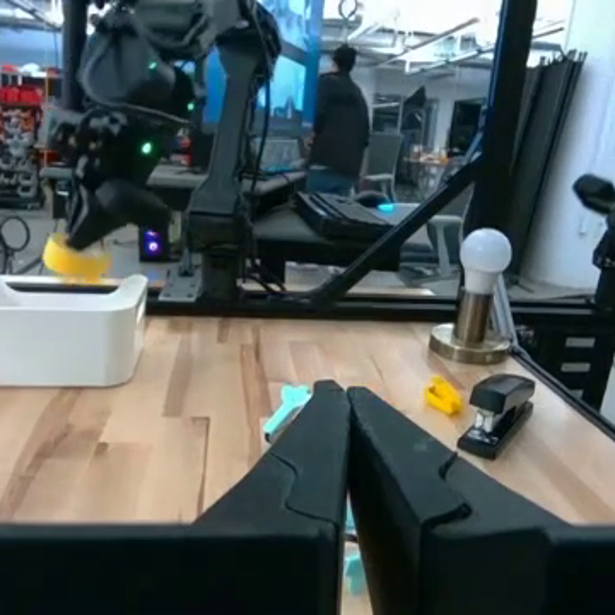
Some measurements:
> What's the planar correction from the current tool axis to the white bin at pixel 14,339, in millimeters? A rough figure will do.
left: 218 mm and down: 101 mm
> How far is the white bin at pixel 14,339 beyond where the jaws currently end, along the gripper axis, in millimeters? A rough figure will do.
277 mm
